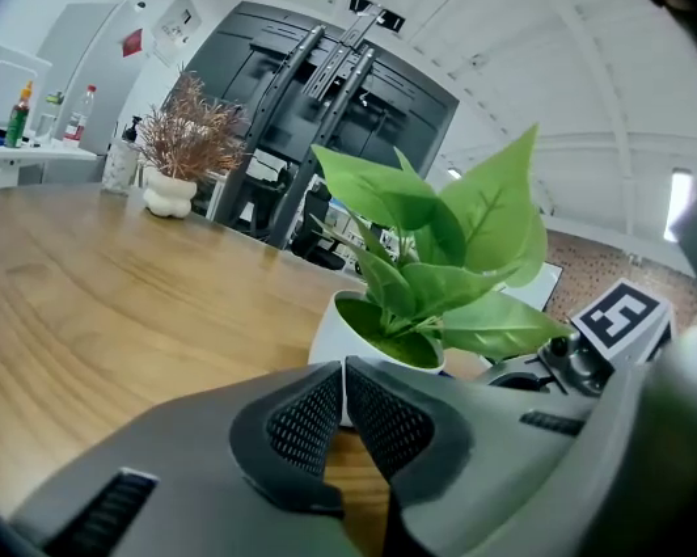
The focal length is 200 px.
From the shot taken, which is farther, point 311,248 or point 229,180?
point 311,248

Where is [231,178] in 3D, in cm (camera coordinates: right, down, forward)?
(-37.9, -31.9, 53.4)

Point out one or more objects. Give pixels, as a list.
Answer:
- pot [343, 330]

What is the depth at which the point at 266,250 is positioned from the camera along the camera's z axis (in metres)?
0.43

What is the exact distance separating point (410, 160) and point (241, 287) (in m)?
0.83

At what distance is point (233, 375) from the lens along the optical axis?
136 millimetres

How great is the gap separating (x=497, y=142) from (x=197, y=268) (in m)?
3.68

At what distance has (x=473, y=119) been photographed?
1.99 m

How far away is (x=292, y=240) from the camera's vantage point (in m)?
2.04

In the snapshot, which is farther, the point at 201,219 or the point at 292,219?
the point at 292,219

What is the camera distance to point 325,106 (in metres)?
0.57

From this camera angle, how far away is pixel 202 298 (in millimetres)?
190

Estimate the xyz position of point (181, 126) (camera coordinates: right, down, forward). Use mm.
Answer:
(-295, -265, 225)

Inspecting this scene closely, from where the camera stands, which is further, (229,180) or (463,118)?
(463,118)

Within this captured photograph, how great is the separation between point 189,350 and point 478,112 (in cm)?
333.4

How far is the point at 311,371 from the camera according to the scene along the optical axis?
0.315ft

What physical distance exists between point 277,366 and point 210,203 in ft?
7.88

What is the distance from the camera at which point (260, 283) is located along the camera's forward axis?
0.945 feet
